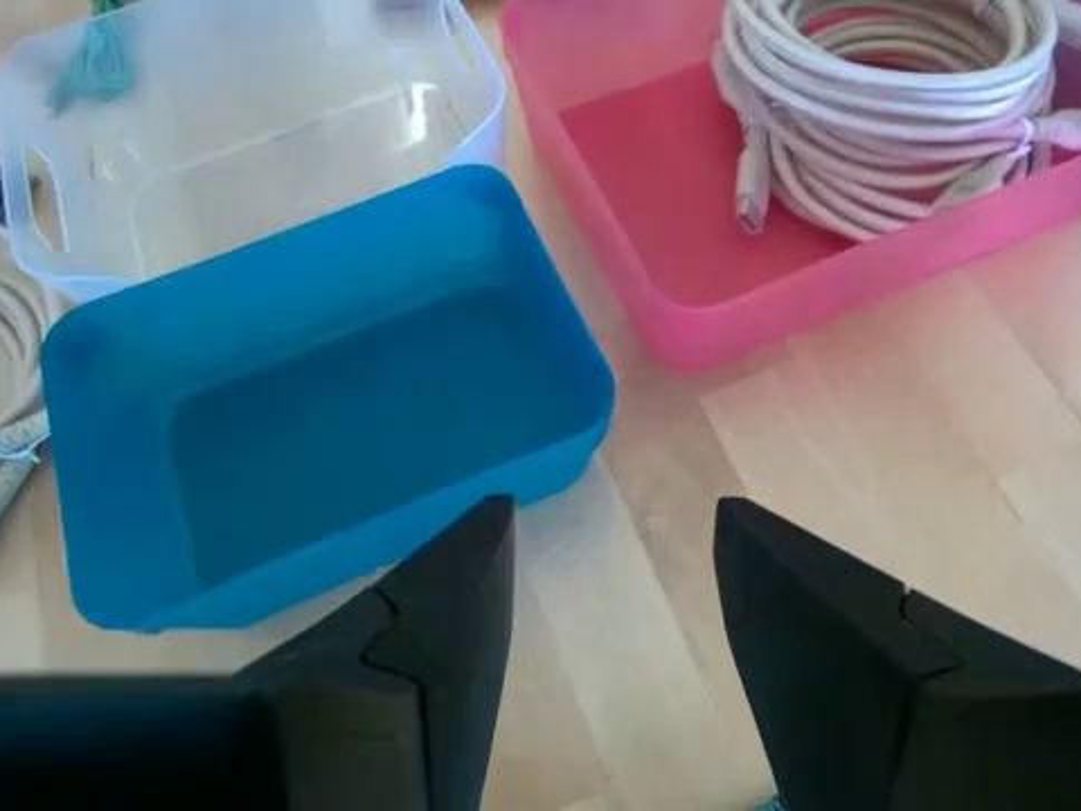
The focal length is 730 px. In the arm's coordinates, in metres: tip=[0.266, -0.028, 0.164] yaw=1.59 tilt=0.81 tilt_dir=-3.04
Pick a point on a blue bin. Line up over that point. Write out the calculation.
Blue bin: at (323, 417)
Spot straight below the gripper: (620, 663)
Offset right in the image ≈ -0.127 m
Offset up in the image ≈ 0.101 m
Image right, in the arm's axes = (cos(yaw), sin(yaw)) = (cos(1.59), sin(1.59)) = (-0.019, 1.000)
Image up, in the arm's axes = (-sin(yaw), cos(yaw)) = (-1.000, -0.019)
Move = offset right × image right + offset up × image up = -0.127 × (-0.019, 1.000) + 0.101 × (-1.000, -0.019) = (-0.099, -0.129) m
New position = tip + move = (0.266, -0.028) + (-0.099, -0.129) = (0.167, -0.157) m
Length of the move = √((-0.099)² + (-0.129)²) = 0.163 m
Lined up before the move (within 0.02 m)? 0.163 ≥ 0.02, so no
